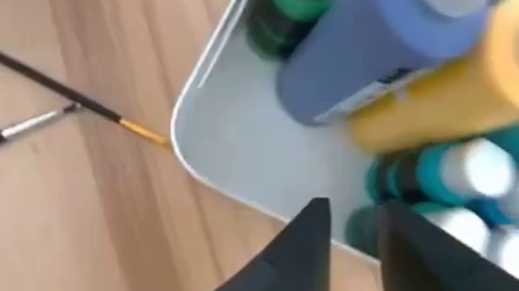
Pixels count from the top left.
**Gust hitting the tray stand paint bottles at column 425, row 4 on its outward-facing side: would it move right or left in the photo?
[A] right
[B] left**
B

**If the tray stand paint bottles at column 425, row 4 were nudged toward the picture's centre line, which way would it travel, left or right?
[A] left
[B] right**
A

